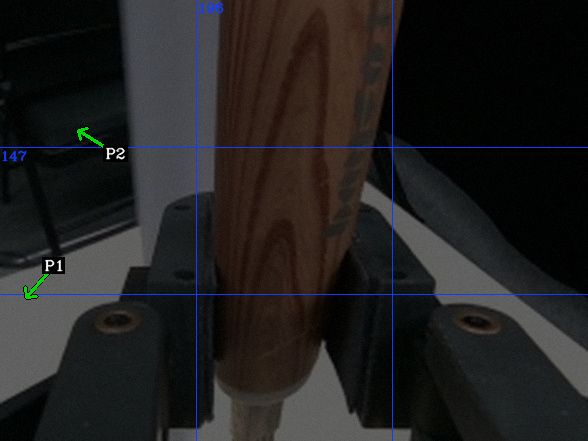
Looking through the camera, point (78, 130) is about 1.020 m away.
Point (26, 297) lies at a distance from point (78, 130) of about 0.637 m.
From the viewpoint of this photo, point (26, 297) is 0.459 m away.
